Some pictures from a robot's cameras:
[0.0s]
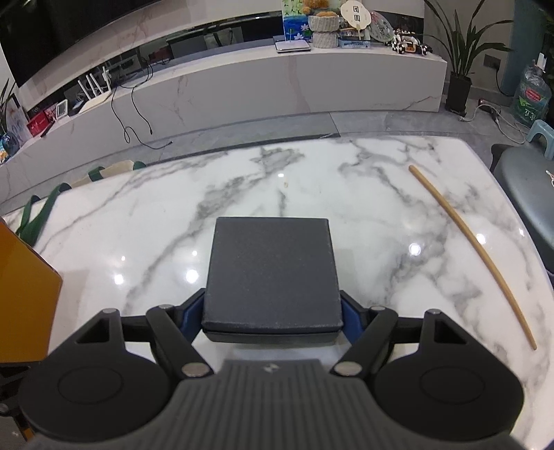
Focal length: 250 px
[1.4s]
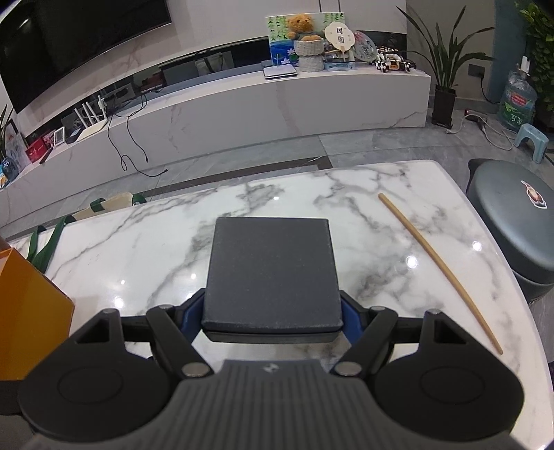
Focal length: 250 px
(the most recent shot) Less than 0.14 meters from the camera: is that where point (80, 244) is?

No.

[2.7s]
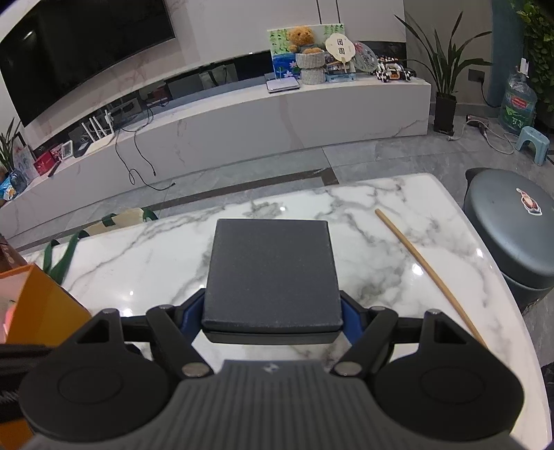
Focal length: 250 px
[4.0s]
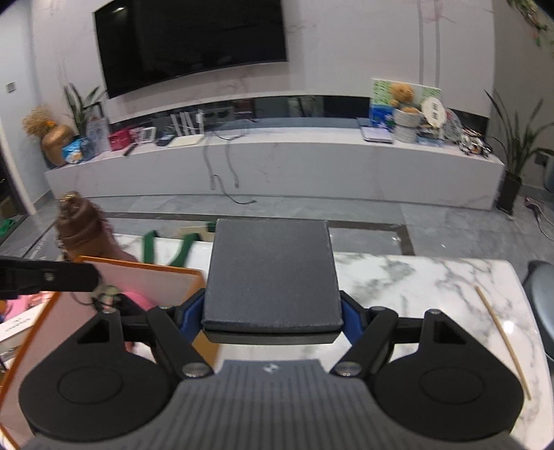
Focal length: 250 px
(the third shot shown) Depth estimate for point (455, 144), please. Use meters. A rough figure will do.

1.10 meters.

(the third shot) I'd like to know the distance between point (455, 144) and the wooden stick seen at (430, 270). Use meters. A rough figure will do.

1.31 meters.

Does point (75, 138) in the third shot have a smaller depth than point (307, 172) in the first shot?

No.

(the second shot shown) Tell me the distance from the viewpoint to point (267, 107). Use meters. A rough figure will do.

1.09 meters.

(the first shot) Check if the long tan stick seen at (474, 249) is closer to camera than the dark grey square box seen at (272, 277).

No.

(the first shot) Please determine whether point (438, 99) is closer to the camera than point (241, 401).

No.

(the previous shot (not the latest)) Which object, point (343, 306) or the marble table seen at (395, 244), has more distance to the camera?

The marble table seen at (395, 244).

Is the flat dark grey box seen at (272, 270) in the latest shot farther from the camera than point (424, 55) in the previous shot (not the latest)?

No.

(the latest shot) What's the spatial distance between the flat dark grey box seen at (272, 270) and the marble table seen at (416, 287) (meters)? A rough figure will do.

0.33 meters.

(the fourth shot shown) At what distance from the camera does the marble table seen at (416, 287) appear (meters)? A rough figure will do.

0.36 meters.

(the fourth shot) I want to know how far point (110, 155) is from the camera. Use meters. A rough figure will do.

1.50 meters.

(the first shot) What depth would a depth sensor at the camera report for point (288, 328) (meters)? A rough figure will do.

0.11 meters.

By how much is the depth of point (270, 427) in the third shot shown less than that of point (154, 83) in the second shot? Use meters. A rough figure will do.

1.14 meters.

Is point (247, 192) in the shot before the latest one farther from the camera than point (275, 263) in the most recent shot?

Yes.

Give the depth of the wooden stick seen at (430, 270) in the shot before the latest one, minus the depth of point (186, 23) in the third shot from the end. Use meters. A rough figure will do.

-0.68 meters.

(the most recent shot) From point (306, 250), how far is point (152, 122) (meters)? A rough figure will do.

1.81 meters.

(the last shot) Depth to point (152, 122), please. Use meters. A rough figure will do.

1.54 meters.

